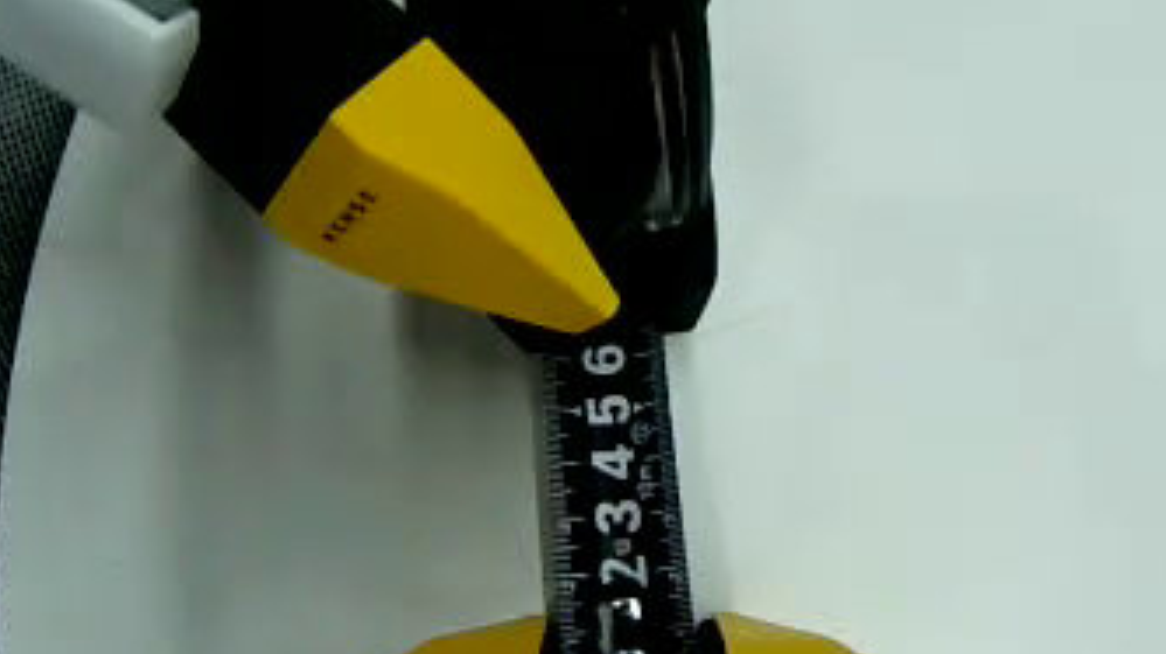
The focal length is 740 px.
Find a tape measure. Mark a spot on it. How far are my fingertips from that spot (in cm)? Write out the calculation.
Where the fingertips would meet: pixel (656, 613), depth ≈ 12.5 cm
Tape measure: pixel (621, 617), depth ≈ 11.3 cm
Ahead = object depth - fingertip depth = 11.3 - 12.5 = -1.2 cm
Right of the fingertips ≈ -0.6 cm
Down from the fingertips ≈ -0.6 cm
Total distance = √(ahead² + right² + down²) = √((-1.2)² + (-0.6)² + (-0.6)²) = 1.5 cm
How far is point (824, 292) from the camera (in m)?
0.151
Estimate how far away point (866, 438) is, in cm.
13.7
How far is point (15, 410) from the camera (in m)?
0.151
